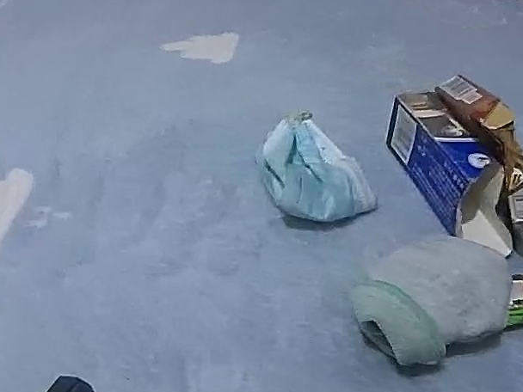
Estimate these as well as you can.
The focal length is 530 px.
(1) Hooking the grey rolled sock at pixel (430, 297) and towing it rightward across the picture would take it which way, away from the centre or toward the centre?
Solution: away from the centre
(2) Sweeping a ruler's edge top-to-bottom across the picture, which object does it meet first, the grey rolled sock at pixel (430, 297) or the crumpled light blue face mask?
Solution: the crumpled light blue face mask
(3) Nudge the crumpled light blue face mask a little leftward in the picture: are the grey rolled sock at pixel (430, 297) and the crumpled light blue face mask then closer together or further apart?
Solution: further apart
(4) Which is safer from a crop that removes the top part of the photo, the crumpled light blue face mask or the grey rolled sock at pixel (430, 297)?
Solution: the grey rolled sock
